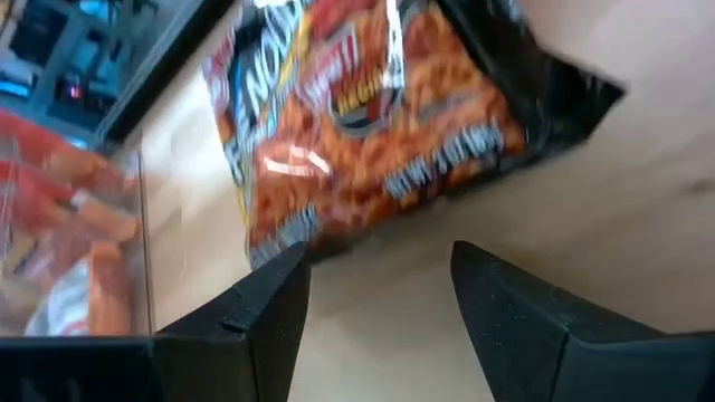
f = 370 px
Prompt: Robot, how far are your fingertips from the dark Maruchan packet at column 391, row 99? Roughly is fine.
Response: Something like 5 cm.

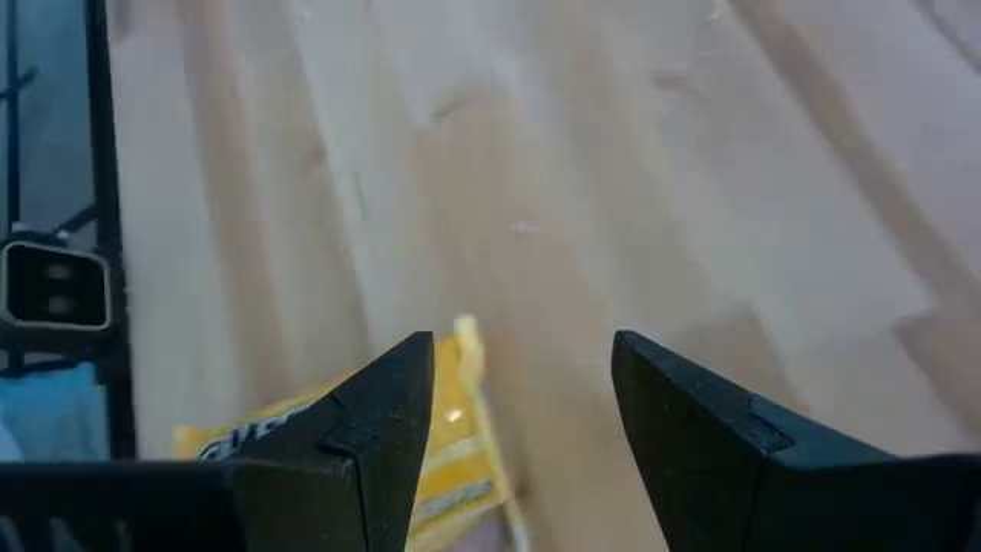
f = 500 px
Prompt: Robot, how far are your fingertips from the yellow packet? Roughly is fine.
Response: Something like 7 cm.

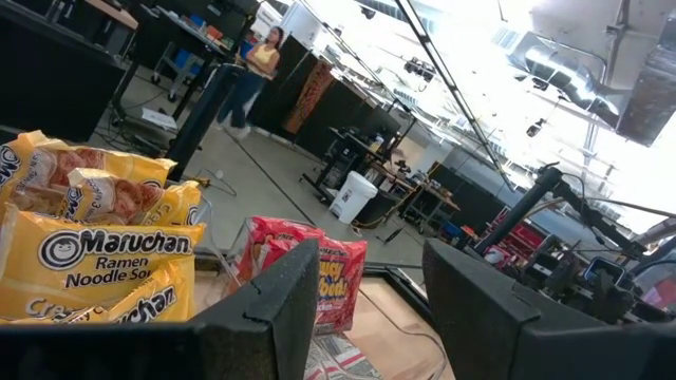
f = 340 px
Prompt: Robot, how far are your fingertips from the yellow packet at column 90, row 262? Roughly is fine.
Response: Something like 20 cm.

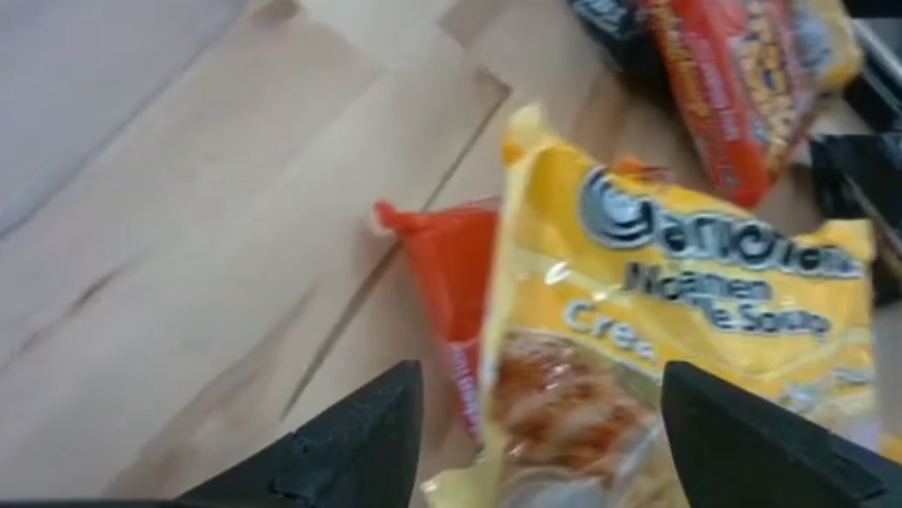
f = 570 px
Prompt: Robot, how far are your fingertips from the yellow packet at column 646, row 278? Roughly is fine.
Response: Something like 5 cm.

